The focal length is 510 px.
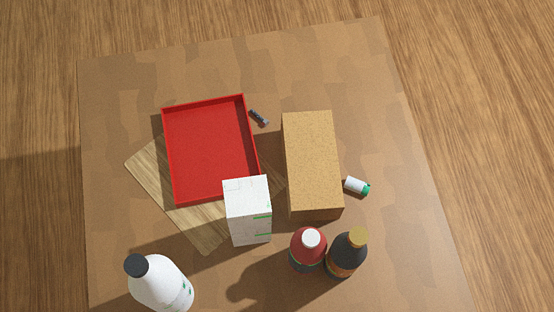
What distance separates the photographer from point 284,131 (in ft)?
3.26

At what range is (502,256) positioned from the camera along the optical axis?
65.79 inches

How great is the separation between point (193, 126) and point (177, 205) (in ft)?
0.59

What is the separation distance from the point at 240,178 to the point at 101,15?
1.48 meters

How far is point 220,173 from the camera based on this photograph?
103.6 cm

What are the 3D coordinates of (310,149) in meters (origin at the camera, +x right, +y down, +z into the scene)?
(0.064, -0.013, 0.979)

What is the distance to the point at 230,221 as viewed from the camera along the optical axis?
0.81 m

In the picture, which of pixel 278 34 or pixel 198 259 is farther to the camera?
pixel 278 34

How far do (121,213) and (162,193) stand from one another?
3.46 inches

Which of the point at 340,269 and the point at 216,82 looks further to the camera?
the point at 216,82

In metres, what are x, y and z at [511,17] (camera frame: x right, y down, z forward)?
(0.948, -0.561, 2.052)

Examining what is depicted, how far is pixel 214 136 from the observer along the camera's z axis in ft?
3.50

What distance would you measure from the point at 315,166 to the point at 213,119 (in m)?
0.26

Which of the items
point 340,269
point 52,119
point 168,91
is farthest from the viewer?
point 52,119

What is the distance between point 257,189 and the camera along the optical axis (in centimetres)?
81.5

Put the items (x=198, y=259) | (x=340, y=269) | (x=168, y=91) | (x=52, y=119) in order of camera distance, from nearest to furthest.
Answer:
(x=340, y=269)
(x=198, y=259)
(x=168, y=91)
(x=52, y=119)

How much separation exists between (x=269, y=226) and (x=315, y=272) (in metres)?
0.16

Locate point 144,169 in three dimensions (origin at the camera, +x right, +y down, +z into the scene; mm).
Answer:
(-270, 27, 1039)

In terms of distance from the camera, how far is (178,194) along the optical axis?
101.6cm

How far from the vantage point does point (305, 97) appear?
1.11m

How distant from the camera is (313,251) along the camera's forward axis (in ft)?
2.76

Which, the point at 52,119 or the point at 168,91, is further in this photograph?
the point at 52,119

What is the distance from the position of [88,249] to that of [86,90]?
0.35 m
